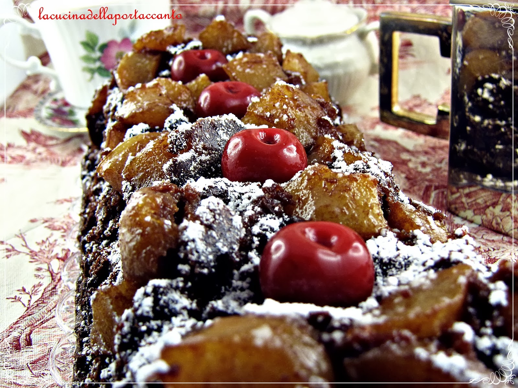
How much is the width of the red candied cherry near (x=317, y=265) (millimetres)? No need to be exact. Just the number.
22
